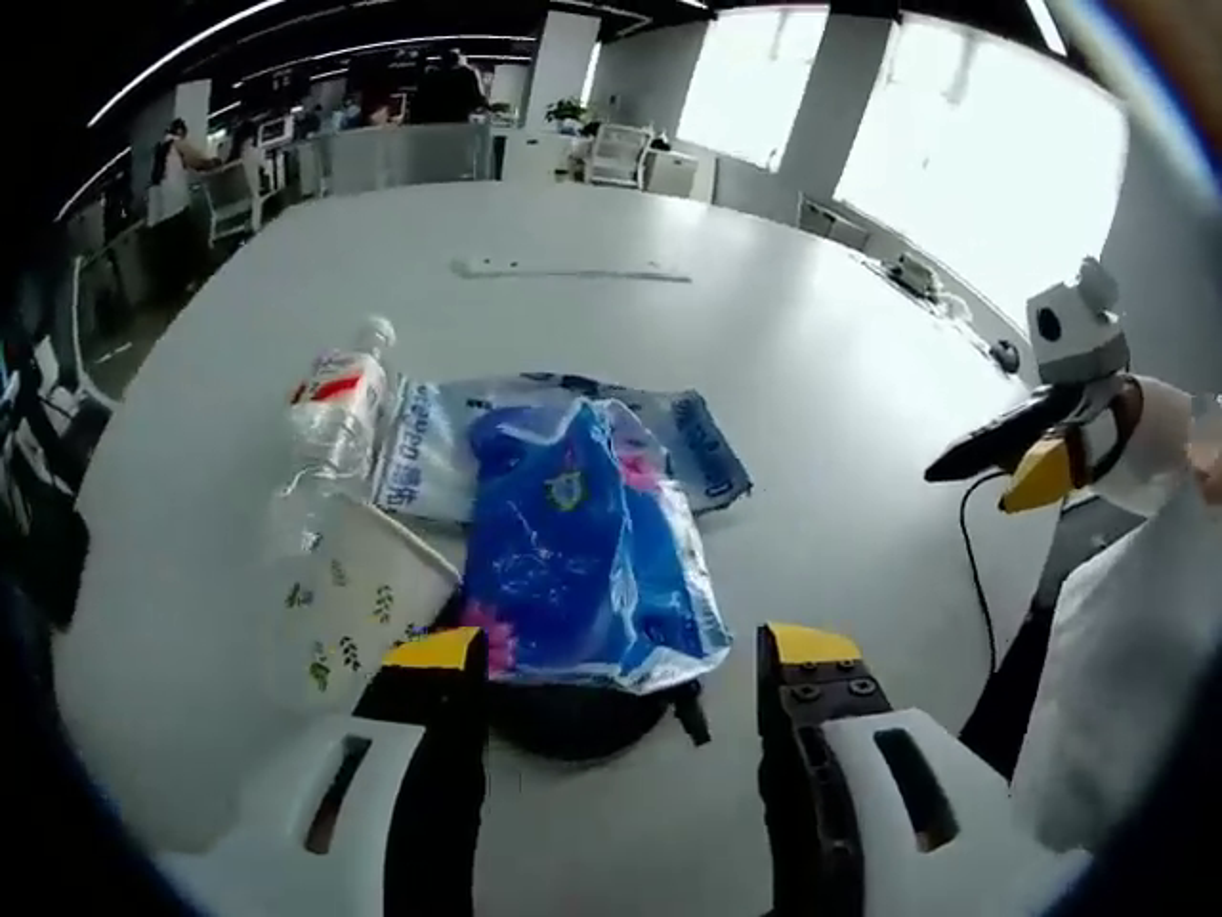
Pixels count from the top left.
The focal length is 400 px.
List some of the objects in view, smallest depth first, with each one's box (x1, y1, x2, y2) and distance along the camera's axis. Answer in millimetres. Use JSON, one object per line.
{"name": "white paper cup", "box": [267, 497, 458, 713], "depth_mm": 110}
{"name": "black round object", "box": [487, 684, 672, 762], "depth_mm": 134}
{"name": "blue plastic package", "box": [464, 399, 731, 693], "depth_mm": 157}
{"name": "clear plastic bottle", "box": [273, 315, 395, 554], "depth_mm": 171}
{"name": "white blue plastic bag", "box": [374, 373, 750, 523], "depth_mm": 209}
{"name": "white plastic strip", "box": [453, 256, 693, 283], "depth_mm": 412}
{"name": "white cabinet", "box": [502, 130, 579, 183], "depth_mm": 2366}
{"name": "green potted plant", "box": [544, 97, 588, 130], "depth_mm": 2500}
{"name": "white office chair", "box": [584, 124, 653, 189], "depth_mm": 2553}
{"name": "white cabinet", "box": [643, 149, 699, 199], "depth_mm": 2720}

